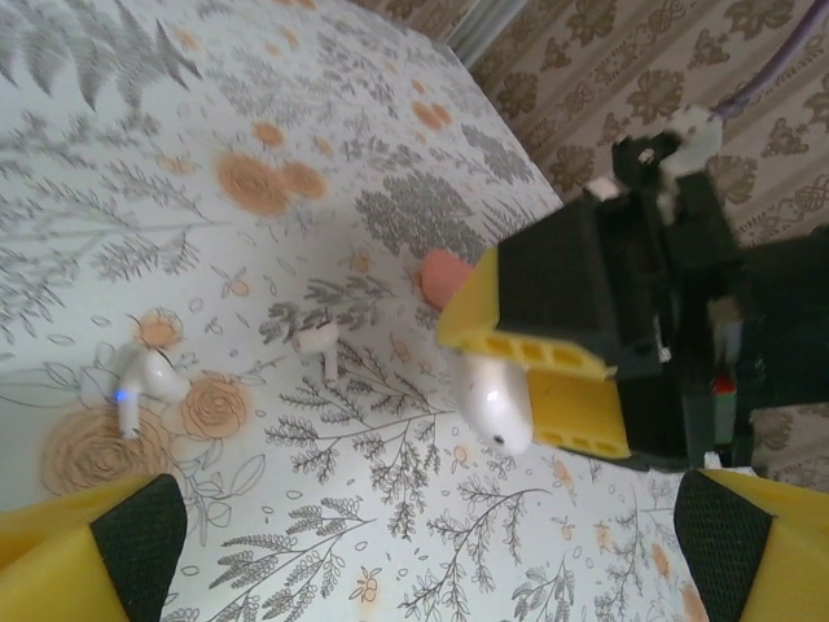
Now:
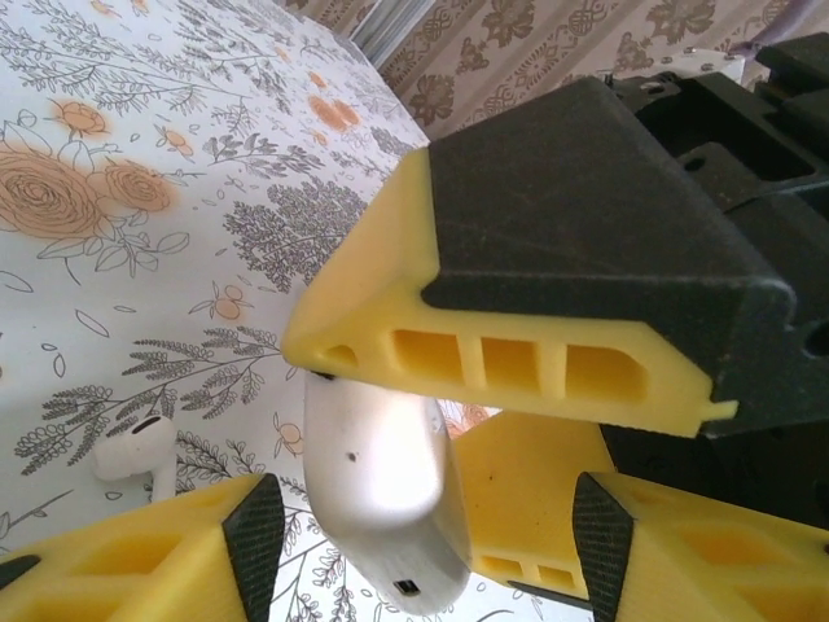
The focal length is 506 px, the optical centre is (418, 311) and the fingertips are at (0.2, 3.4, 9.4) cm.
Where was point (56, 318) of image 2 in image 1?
[268, 261]
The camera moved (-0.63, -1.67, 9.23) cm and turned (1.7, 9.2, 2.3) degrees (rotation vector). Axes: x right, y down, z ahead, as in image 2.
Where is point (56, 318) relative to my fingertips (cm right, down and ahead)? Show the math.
Same point in image 1: (268, 261)
Lens distortion: small
Corrected for the turn = (268, 261) rotated by (-1.7, -9.2, -2.3) degrees = (173, 282)
Parallax in x = 173 - 56 = 117 px
Pixels from centre = 173 - 418 = -245 px
Depth = (focal length * move right - pixels from centre * move ahead) / parallax = (506 * (-0.63) - (-245) * 9.23) / 117 = (-318.78 - (-2261.35)) / 117 = 1942.57 / 117 = 16.6 cm
Right of the camera: about -12.1 cm
Down from the camera: about 0.2 cm
From the fingertips = (right, down, depth) - fingertips = (-12.1, 0.2, 16.6) - (0.2, 3.4, 9.4) = (-12.3, -3.2, 7.2) cm
Would the fingertips close on that exact spot? no
